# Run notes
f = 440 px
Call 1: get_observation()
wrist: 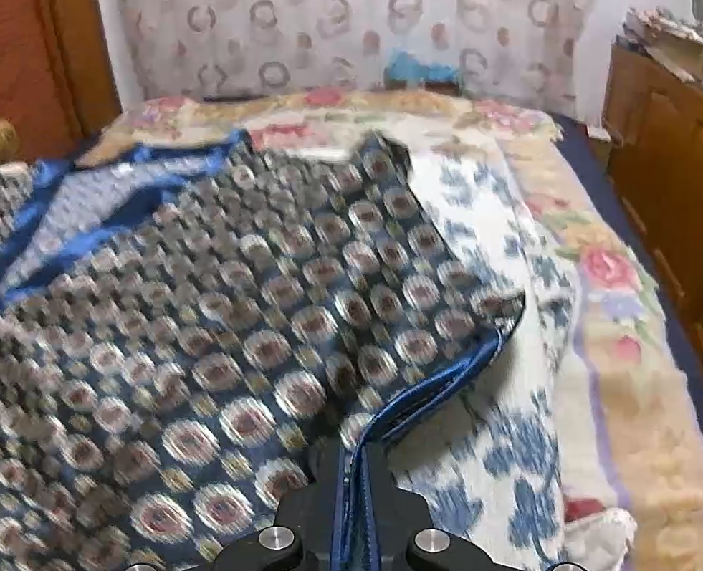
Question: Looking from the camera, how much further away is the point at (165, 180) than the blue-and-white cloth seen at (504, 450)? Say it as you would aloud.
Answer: Seventeen centimetres.

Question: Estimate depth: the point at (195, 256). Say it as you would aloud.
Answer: Twenty-three centimetres.

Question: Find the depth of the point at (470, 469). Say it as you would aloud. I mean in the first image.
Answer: Thirteen centimetres.

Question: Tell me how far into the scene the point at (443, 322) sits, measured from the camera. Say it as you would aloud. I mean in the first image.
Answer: Eighteen centimetres.

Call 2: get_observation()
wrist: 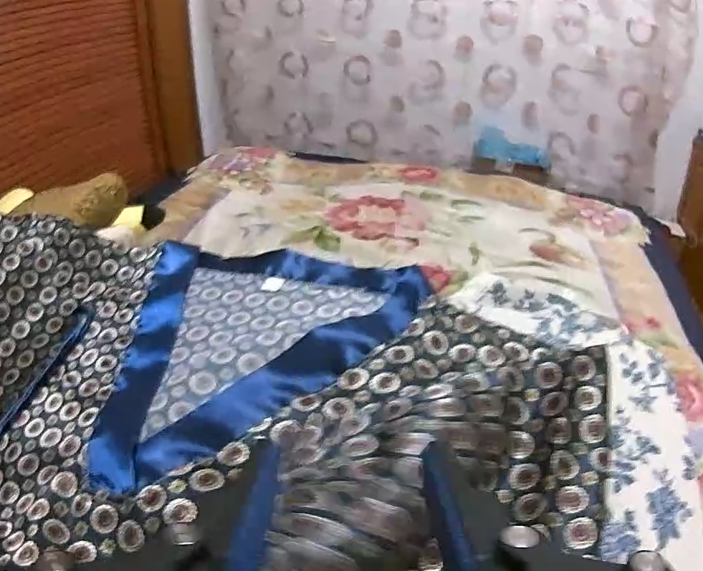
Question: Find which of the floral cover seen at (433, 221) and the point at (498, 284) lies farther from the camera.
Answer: The floral cover seen at (433, 221).

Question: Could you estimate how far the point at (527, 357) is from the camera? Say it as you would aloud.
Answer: Twenty-six centimetres.

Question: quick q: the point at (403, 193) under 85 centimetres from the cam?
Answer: No.

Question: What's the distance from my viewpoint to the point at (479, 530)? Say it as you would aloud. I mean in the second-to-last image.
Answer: Twelve centimetres.

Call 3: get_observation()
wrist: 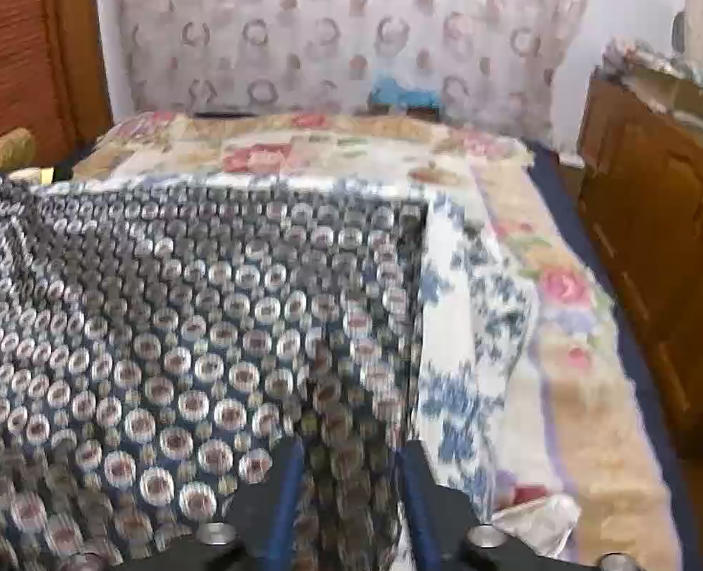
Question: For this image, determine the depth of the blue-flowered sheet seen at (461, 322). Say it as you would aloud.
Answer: Twenty-five centimetres.

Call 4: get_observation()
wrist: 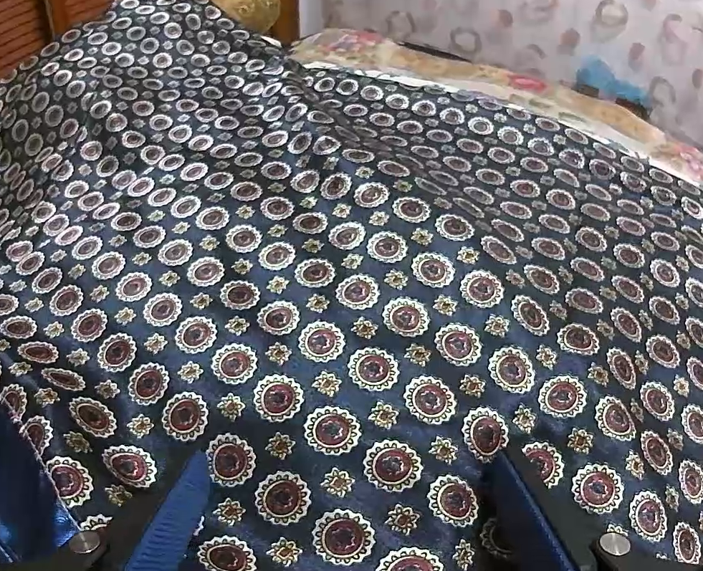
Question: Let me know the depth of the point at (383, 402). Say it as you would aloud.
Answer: Thirteen centimetres.

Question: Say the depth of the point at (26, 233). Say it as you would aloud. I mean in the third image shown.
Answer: Thirty-two centimetres.

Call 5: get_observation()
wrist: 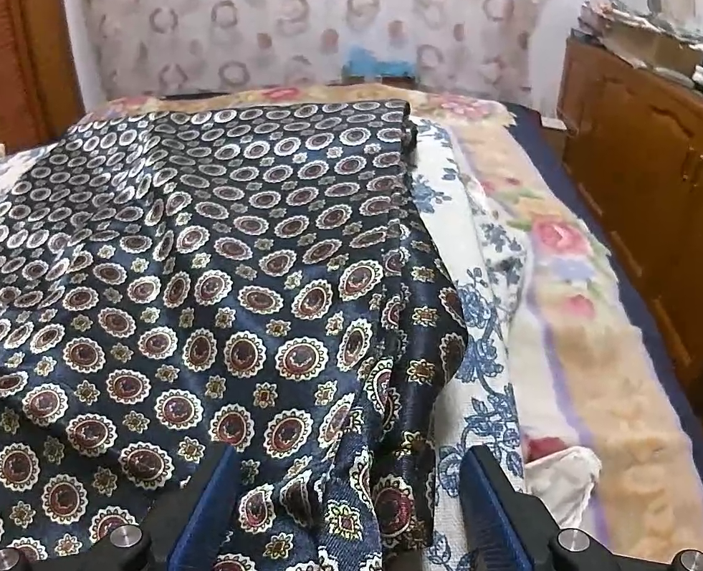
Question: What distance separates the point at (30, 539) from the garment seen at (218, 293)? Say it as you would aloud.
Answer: Twelve centimetres.

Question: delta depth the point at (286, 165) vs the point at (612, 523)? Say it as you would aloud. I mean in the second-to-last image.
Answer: Thirteen centimetres.

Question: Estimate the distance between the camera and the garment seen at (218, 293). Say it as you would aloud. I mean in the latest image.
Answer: Seventeen centimetres.

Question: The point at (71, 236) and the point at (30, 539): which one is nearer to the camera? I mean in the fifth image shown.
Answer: The point at (30, 539).

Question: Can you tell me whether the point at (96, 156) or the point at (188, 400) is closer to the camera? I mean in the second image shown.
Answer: The point at (188, 400).

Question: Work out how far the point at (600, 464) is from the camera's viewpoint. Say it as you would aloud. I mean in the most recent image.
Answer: Thirty-eight centimetres.

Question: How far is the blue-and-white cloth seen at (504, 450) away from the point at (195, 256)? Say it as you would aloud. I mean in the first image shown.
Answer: Eighteen centimetres.

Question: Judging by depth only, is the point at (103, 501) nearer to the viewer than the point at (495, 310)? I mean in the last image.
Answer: Yes.

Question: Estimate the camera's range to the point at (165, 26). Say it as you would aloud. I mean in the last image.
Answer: One hundred seventy-eight centimetres.

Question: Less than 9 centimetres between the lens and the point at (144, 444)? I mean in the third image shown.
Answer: No.

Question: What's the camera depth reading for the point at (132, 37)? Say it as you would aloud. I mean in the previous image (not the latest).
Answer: Twenty-eight centimetres.

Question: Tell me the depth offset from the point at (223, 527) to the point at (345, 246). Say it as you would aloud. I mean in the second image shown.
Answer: Eighty-nine centimetres.

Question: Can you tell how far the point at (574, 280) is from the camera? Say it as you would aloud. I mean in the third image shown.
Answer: Seventy-six centimetres.

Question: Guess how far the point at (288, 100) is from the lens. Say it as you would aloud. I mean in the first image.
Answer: One hundred thirty-three centimetres.

